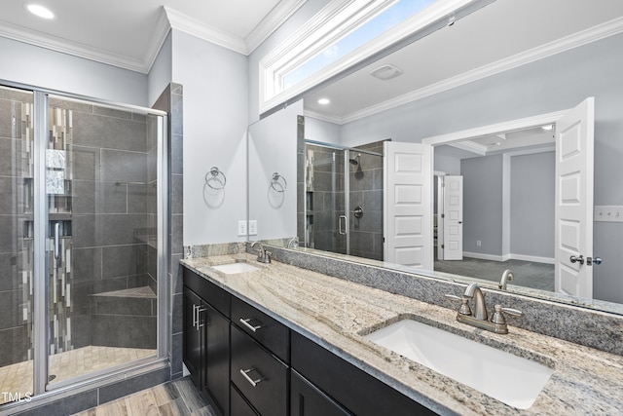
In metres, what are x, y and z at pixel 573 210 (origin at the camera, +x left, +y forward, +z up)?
(-0.77, 0.86, -0.01)

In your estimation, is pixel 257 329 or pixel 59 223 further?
pixel 59 223

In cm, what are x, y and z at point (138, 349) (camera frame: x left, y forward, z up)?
(134, 228, -110)

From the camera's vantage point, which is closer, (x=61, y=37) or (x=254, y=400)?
(x=254, y=400)

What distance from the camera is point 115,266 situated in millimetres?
2498

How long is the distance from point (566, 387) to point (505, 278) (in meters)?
0.41

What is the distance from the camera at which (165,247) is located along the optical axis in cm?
220

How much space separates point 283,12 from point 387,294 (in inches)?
77.8

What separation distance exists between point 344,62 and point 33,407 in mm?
2687

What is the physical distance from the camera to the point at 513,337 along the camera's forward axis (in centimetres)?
90

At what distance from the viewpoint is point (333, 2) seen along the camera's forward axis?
1697 mm

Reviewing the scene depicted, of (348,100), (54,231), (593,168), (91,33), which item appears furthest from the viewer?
(91,33)

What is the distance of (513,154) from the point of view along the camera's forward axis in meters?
0.98

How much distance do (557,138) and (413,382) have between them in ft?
2.67

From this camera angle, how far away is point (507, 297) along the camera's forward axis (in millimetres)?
1006

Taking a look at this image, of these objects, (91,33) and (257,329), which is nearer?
(257,329)

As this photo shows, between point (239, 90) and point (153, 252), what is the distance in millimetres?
1516

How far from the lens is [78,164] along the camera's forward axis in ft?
7.29

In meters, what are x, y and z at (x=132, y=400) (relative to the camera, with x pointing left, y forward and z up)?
(1.18, 1.94, -1.28)

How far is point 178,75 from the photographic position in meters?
2.20

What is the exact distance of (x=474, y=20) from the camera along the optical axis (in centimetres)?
111

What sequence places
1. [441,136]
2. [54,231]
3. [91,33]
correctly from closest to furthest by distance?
[441,136] < [54,231] < [91,33]

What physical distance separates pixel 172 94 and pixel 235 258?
1.31 meters
